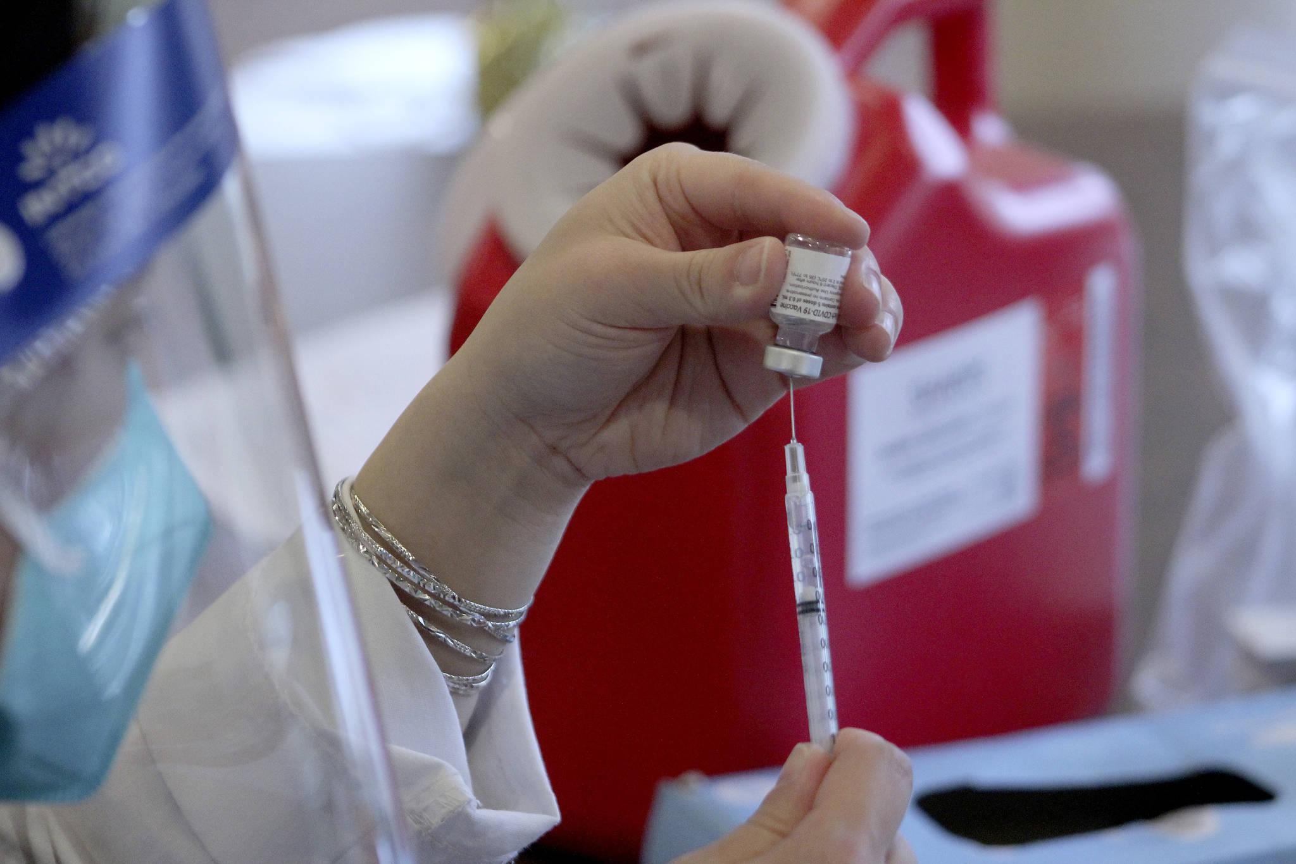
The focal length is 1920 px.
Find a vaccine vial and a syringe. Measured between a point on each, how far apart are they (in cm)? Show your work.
Vaccine vial: pixel (806, 304), depth ≈ 49.5 cm
Syringe: pixel (809, 596), depth ≈ 54.9 cm
Difference across the image ≈ 8.0 cm
Depth difference = 54.9 − 49.5 = 5.4 cm
Distance = √(difference across the image² + depth difference²) = √(8.0² + 5.4²) = 9.7 cm
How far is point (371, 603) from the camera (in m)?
0.539
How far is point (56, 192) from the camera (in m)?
0.377
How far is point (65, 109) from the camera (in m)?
0.380
